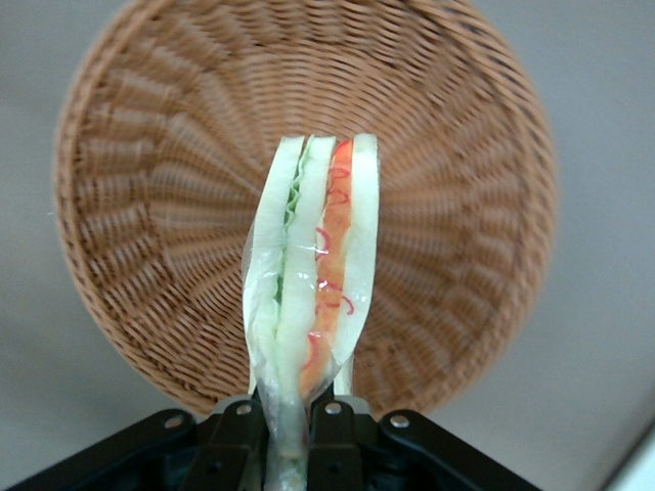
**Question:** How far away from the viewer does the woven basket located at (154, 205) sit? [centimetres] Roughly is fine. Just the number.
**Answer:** 28

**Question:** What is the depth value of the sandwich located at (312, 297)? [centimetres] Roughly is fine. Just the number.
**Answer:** 13

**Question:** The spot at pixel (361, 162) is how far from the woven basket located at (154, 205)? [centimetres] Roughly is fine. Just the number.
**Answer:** 18

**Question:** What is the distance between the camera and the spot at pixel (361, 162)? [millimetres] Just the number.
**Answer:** 163

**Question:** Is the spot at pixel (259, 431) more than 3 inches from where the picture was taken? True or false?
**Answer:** true

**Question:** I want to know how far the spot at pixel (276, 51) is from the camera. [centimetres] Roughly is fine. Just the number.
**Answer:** 25

